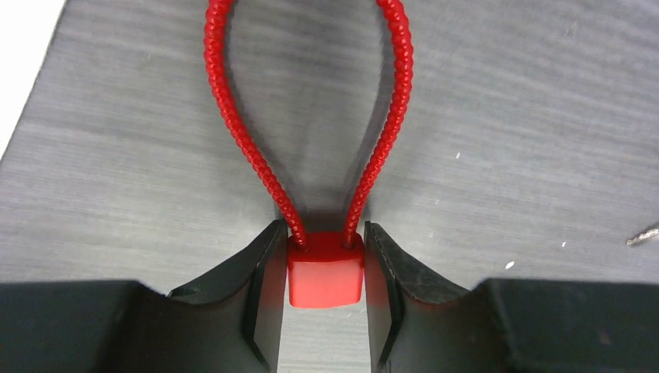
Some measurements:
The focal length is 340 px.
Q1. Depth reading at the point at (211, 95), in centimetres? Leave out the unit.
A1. 10.8

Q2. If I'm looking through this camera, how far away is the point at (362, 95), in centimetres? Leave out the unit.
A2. 11.2

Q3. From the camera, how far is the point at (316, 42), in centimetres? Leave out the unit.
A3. 9.9

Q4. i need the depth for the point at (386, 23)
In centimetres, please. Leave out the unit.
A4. 9.6

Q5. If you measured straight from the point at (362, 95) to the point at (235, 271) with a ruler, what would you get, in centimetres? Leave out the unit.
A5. 6.8

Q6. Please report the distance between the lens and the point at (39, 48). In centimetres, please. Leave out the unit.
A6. 9.4

